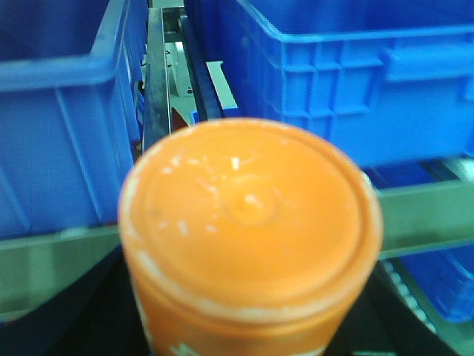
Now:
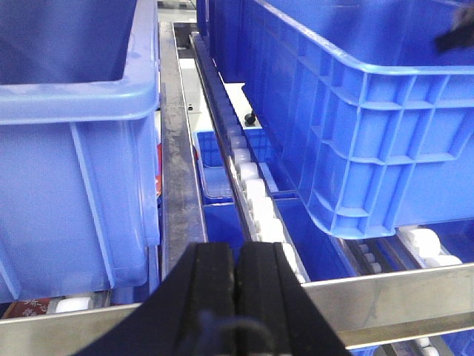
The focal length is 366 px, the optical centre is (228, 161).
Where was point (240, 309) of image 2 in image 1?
moved
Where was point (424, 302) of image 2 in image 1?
hidden
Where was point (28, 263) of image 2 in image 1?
[35, 201]
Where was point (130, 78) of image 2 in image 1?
[95, 54]
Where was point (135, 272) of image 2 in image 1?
hidden
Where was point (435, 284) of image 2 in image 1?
hidden
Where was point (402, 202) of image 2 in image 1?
hidden
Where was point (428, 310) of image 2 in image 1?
hidden
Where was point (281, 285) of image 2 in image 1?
on the gripper
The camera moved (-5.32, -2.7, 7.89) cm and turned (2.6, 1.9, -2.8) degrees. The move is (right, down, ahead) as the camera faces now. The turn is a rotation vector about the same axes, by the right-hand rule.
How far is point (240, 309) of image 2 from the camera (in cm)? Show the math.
Same point in image 1: it moved, so can't triangulate
Depth ≈ 8.1 cm
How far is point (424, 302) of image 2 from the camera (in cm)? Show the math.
Same point in image 1: hidden, so can't triangulate
Depth ≈ 31.5 cm
